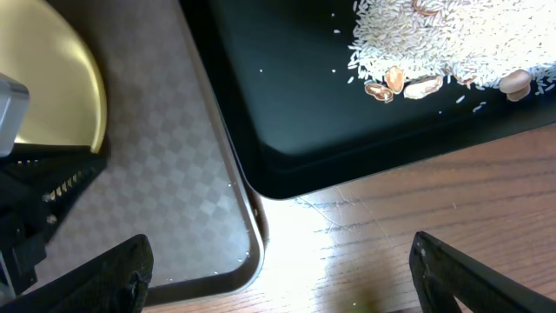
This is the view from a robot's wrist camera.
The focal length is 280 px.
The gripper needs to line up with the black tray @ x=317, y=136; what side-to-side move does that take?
right: 0.033 metres
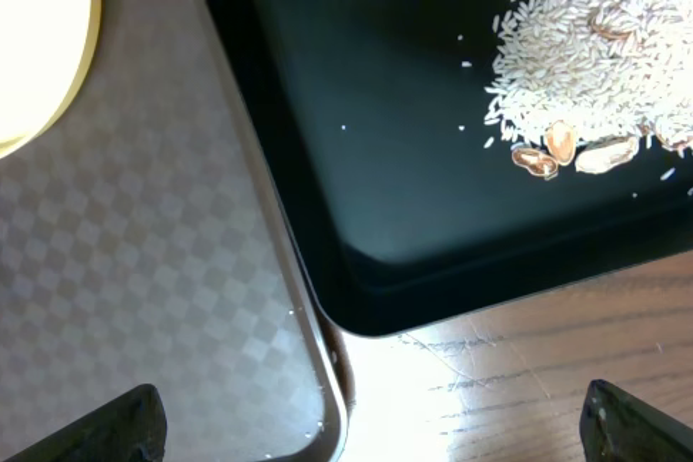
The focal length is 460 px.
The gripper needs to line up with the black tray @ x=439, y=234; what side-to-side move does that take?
right: 0.037 metres
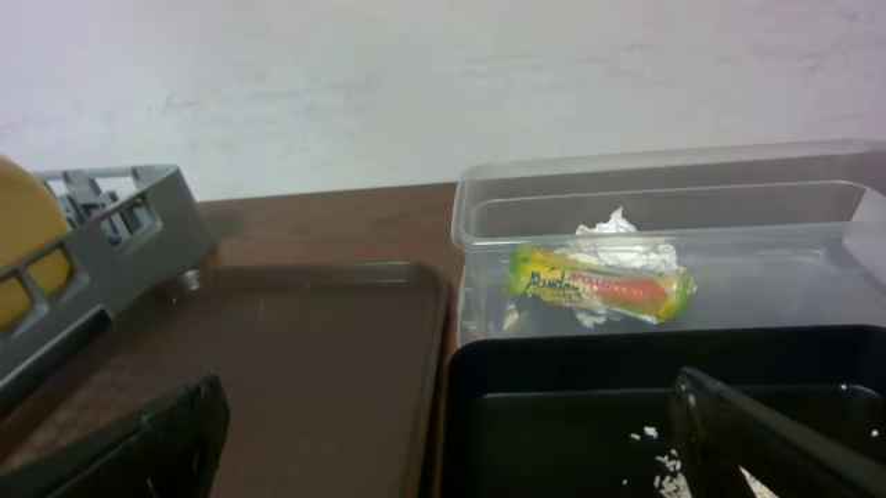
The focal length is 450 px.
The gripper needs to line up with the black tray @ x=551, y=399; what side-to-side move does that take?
right: 0.072 metres
